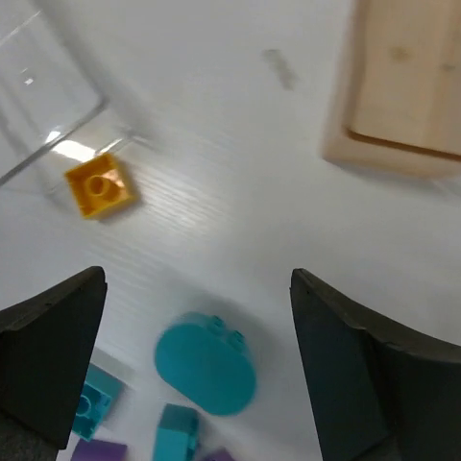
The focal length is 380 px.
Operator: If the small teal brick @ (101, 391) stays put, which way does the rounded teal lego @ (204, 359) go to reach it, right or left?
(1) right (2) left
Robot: 2
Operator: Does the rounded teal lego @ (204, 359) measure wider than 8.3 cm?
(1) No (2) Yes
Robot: 1
